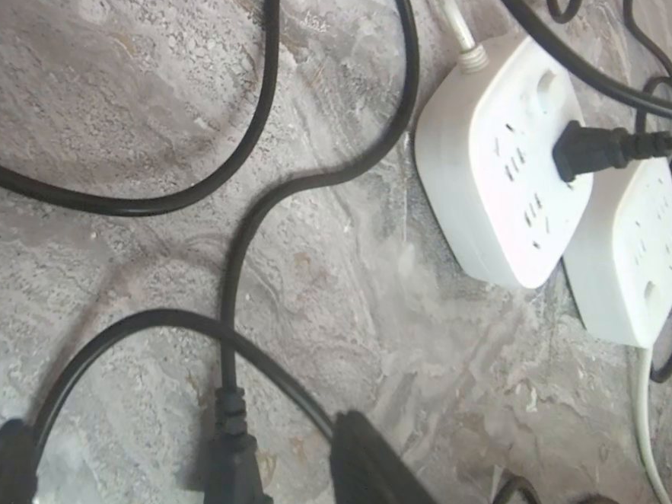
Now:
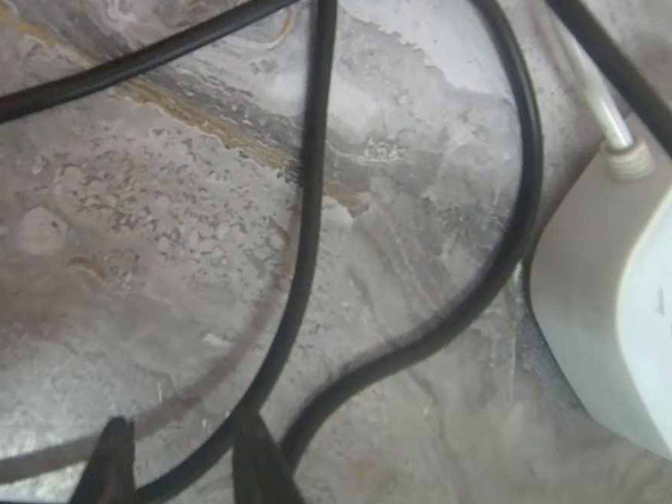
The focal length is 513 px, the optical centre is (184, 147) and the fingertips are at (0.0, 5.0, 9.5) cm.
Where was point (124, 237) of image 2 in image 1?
[146, 27]
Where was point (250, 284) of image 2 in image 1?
[228, 90]
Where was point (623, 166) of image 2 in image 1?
[470, 62]
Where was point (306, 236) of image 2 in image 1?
[268, 65]
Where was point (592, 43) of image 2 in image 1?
out of view
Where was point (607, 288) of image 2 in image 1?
[462, 130]
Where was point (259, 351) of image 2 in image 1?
[231, 142]
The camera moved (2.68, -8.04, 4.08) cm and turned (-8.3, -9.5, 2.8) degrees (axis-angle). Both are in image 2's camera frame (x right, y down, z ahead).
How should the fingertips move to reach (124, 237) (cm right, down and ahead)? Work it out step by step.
In image 1: (146, 27)
Lens distortion: small
Corrected for the turn = (146, 27) rotated by (8.3, 9.5, -2.8) degrees = (224, -55)
Shift in y = -55 - 237 = -292 px
Pixels from centre = -55 - 147 = -202 px
Depth = (focal length × move down - pixels from centre × move ahead) / shift = (513 × (-8.04) - (-202) × 4.08) / (-292) = (-4124.52 - (-824.16)) / (-292) = -3300.36 / (-292) = 11.3 cm
Right of the camera = (x - centre x) × depth / focal length = (124 - 184) × 11.3 / 513 = -1.3 cm
Down from the camera = (y - centre y) × depth / focal length = (237 - 147) × 11.3 / 513 = 2.0 cm
Offset = (right, down, depth) - fingertips = (-1.3, 2.0, 11.3) - (0.0, 5.0, 9.5) = (-1.3, -3.0, 1.8) cm
Between the fingers? no
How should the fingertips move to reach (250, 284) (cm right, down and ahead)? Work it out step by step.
In image 1: (228, 90)
Lens distortion: small
Corrected for the turn = (228, 90) rotated by (8.3, 9.5, -2.8) degrees = (313, 6)
Shift in y = 6 - 284 = -278 px
Pixels from centre = 6 - 147 = -141 px
Depth = (focal length × move down - pixels from centre × move ahead) / shift = (513 × (-8.04) - (-141) × 4.08) / (-278) = (-4124.52 - (-575.28)) / (-278) = -3549.24 / (-278) = 12.8 cm
Right of the camera ≈ 1.7 cm
Down from the camera ≈ 3.2 cm
Offset = (right, down, depth) - fingertips = (1.7, 3.2, 12.8) - (0.0, 5.0, 9.5) = (1.7, -1.8, 3.3) cm
Between the fingers? no
